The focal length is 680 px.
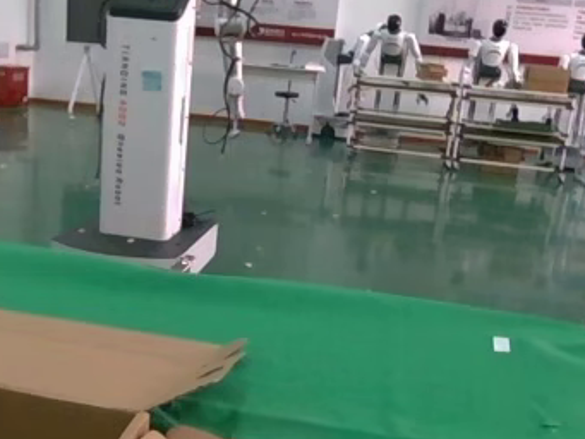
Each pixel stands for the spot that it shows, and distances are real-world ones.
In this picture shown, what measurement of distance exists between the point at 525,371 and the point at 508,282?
285.7 centimetres

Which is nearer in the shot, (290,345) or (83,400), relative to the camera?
(83,400)

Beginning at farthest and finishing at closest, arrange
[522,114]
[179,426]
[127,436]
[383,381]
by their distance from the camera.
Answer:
1. [522,114]
2. [383,381]
3. [179,426]
4. [127,436]

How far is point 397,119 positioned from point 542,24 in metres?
1.62

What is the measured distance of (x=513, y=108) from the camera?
6001 millimetres

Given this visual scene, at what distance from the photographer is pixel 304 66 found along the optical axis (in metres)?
6.59

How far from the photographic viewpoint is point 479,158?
6113mm

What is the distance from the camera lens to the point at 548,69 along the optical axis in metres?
5.93

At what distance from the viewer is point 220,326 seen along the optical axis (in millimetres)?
694

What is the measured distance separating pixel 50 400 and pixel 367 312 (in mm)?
406

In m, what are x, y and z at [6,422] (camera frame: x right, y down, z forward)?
(-0.194, 0.138, 0.441)

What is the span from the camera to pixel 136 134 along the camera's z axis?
8.236 feet

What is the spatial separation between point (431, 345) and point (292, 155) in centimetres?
525.6

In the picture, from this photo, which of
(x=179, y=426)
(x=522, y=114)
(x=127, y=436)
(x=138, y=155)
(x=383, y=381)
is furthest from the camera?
(x=522, y=114)

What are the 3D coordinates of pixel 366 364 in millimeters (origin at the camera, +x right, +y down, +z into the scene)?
(69, 137, 635)

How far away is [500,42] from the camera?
19.413 ft

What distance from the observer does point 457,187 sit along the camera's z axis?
5310mm

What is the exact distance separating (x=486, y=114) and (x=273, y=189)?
237.5 cm

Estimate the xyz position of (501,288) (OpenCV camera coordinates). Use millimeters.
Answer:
(1004, 337, 3291)

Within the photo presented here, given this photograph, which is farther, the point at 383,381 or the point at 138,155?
the point at 138,155

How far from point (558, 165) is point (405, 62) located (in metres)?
1.61

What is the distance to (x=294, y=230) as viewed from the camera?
12.717ft

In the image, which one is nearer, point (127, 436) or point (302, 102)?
point (127, 436)
